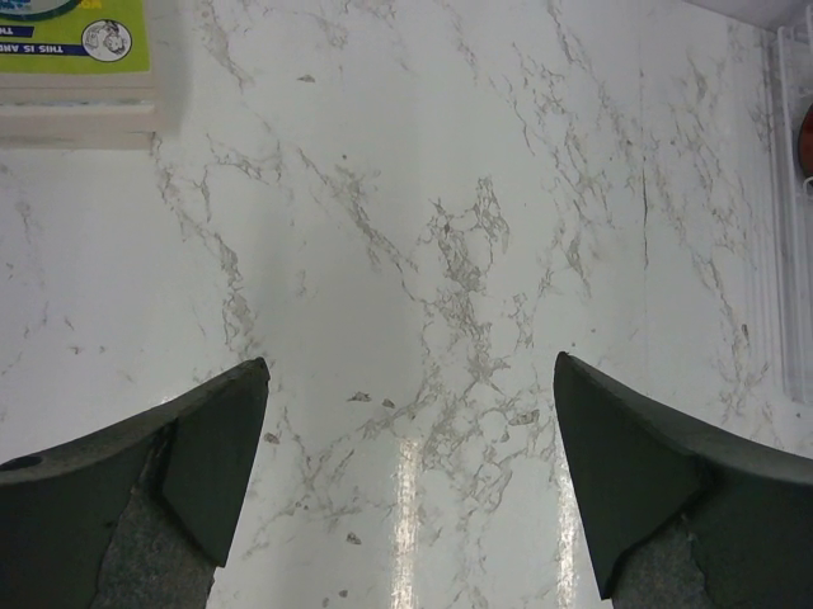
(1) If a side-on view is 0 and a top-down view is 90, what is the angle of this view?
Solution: 72°
